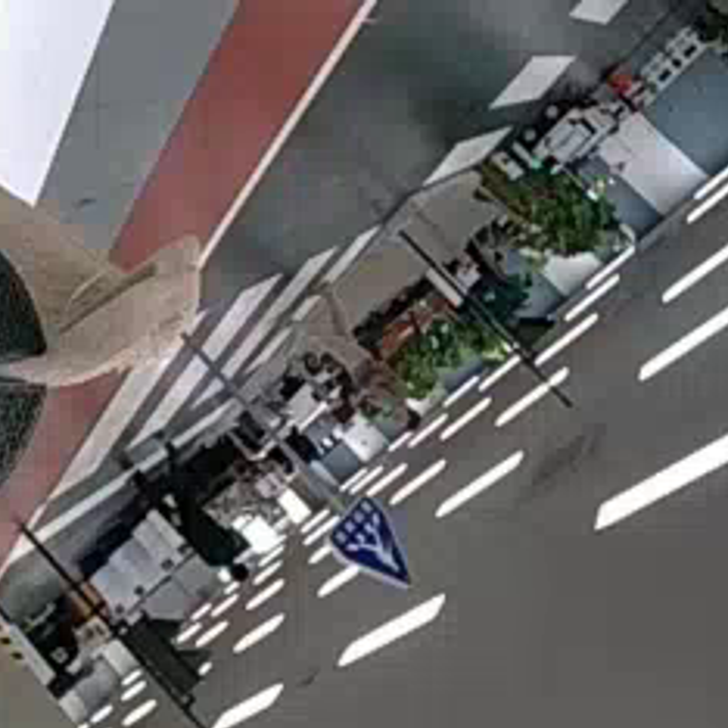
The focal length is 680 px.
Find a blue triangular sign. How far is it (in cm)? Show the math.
Pixel: (365, 539)
Opposite edges: (343, 520), (406, 561)
Span in pixels = sqrt((406 - 343)**2 + (561 - 520)**2) = 75 px
Actual span ~ 39.9 cm
Distance from the camera = focal length * actual span / span in pixels = 680 * 39.9 / 75 = 361.8 cm
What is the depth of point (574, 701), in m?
2.893
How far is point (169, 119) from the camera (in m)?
2.506
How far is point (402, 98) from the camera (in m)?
4.143
